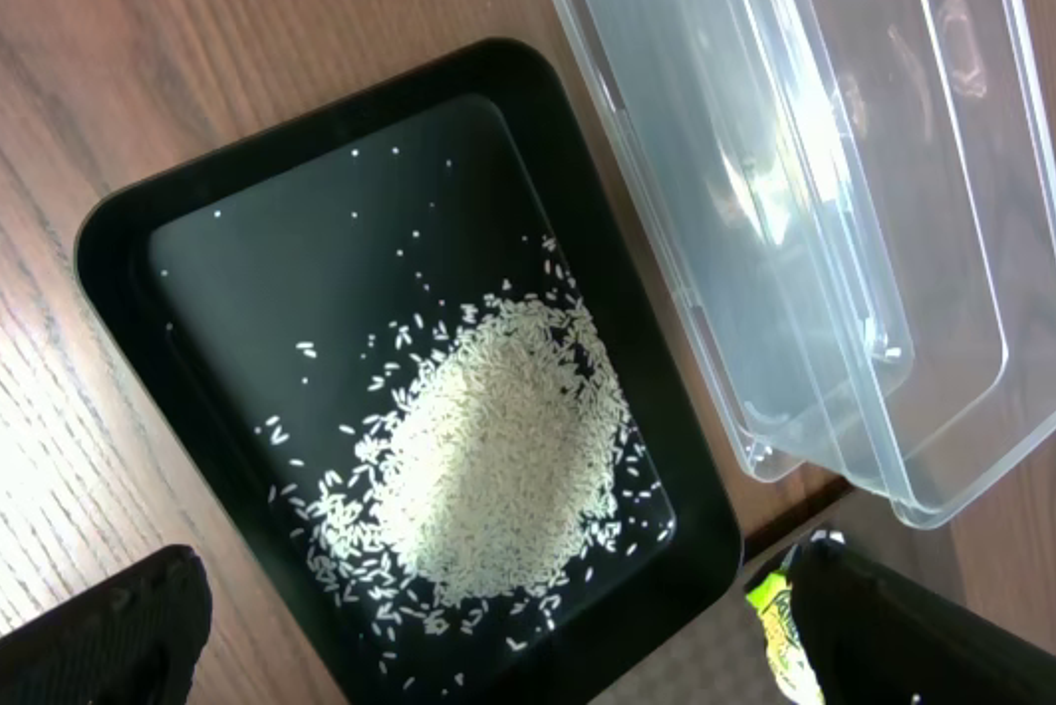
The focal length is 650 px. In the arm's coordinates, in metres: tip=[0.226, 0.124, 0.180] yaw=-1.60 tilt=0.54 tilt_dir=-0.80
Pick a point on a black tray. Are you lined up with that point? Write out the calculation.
Black tray: pixel (241, 261)
Spot straight below the gripper: (317, 396)
Gap right in the image: about -0.029 m
Gap up in the image: about 0.054 m
Image right, in the arm's axes = (cos(yaw), sin(yaw)) = (cos(-1.60), sin(-1.60)) = (-0.029, -1.000)
Image up, in the arm's axes = (-sin(yaw), cos(yaw)) = (1.000, -0.029)
Move = gap right * image right + gap up * image up = -0.029 * (-0.029, -1.000) + 0.054 * (1.000, -0.029) = (0.055, 0.027) m
New position = tip + move = (0.226, 0.124) + (0.055, 0.027) = (0.281, 0.151) m
Distance to move = sqrt(0.055^2 + 0.027^2) = 0.061 m
Lined up (within 0.02 m)? 0.061 >= 0.02, so no
